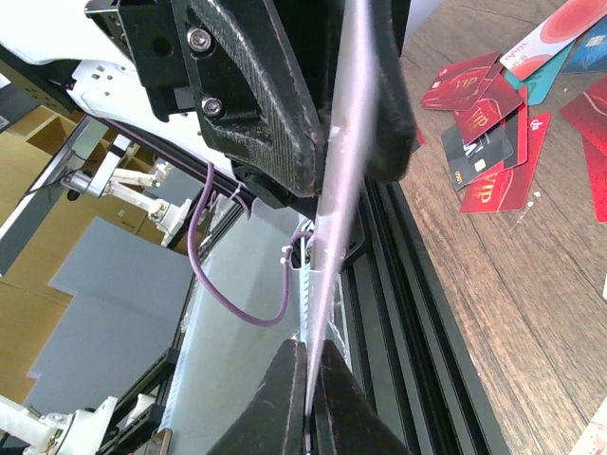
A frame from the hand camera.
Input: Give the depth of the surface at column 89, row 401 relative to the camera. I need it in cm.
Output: 242.2cm
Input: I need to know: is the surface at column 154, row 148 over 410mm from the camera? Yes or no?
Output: Yes
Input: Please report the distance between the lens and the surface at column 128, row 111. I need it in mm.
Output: 398mm
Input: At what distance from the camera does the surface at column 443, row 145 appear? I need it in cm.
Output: 36.4cm
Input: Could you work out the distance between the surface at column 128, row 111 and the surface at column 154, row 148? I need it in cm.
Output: 34.5cm
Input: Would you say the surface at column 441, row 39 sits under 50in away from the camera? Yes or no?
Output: Yes
